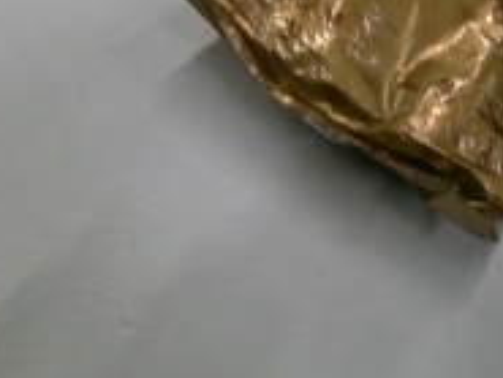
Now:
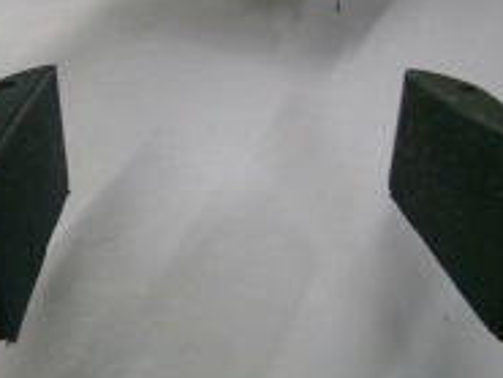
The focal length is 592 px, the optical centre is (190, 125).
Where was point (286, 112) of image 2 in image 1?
hidden
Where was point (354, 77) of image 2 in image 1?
hidden
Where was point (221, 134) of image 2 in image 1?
hidden
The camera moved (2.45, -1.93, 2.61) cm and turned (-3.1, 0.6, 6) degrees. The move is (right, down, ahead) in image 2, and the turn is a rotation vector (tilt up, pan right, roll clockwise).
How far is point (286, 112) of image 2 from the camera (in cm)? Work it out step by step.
In image 1: hidden, so can't triangulate
Estimated depth ≈ 13.8 cm
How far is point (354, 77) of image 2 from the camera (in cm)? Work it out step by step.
In image 1: hidden, so can't triangulate
Estimated depth ≈ 14.4 cm
